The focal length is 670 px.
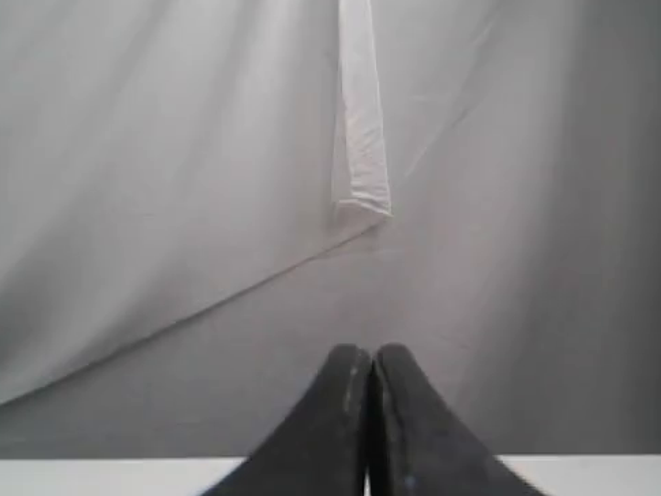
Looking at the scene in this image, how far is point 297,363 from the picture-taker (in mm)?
1206

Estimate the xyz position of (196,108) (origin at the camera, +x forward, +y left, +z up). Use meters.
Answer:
(1.132, 0.222, 0.233)

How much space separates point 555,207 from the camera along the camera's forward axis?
1130 millimetres

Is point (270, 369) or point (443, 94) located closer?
point (443, 94)

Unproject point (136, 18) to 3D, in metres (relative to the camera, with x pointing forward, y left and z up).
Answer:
(1.112, 0.314, 0.374)

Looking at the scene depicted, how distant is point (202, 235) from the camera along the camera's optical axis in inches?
46.23

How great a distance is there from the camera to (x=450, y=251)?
3.794ft

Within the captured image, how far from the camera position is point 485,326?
1171 millimetres

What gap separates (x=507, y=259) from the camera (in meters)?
1.151

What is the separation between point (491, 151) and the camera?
1.122 metres

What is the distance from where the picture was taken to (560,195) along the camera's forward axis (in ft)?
3.692

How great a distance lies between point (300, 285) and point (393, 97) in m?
0.361

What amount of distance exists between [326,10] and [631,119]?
533 mm

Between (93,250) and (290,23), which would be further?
(93,250)

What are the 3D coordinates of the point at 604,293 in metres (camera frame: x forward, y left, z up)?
(1.147, -0.474, -0.079)

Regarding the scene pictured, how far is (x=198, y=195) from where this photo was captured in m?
1.161

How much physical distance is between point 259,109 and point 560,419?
0.753m

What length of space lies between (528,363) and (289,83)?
634 millimetres

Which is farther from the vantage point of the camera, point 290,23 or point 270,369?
point 270,369

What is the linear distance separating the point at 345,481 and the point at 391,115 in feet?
3.558

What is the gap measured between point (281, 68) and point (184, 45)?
162 millimetres
